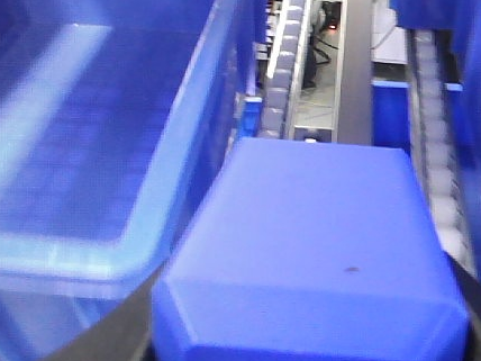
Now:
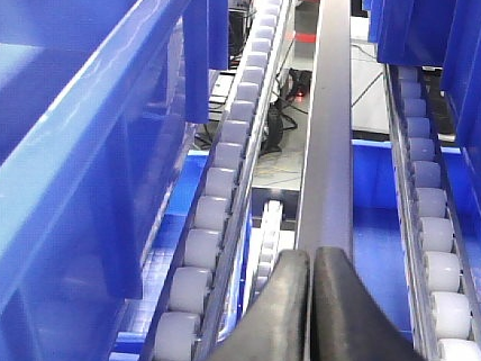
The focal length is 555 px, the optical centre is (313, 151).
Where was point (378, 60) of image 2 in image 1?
[398, 23]
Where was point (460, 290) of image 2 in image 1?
[456, 225]
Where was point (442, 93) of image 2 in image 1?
[451, 51]
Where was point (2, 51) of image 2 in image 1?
[80, 32]
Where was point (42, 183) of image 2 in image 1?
[174, 177]
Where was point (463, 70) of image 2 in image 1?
[468, 39]
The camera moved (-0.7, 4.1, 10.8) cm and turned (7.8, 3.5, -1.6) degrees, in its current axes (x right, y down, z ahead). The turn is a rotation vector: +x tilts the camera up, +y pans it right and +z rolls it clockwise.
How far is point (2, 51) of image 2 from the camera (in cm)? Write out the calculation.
Same point in image 1: (80, 32)
Lens distortion: small
Corrected for the turn = (80, 32) rotated by (-7.8, -3.5, 1.6) degrees = (47, 100)
Shift in y = 100 - 51 = 49 px
Pixels from centre = 100 - 151 = -51 px
Depth = (focal length · move down - pixels from centre · move ahead) / shift = (555 · 4.1 - (-51) · 10.8) / 49 = (2275.5 - (-550.8)) / 49 = 2826.3 / 49 = 57.7 cm
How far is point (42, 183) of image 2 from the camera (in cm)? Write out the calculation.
Same point in image 1: (174, 177)
Lens distortion: small
Corrected for the turn = (174, 177) rotated by (-7.8, -3.5, 1.6) degrees = (133, 250)
Shift in x = 133 - 42 = 91 px
Pixels from centre = 133 - 313 = -180 px
Depth = (focal length · move right - pixels from centre · move ahead) / shift = (555 · (-0.7) - (-180) · 10.8) / 91 = (-388.5 - (-1944)) / 91 = 1555.5 / 91 = 17.1 cm
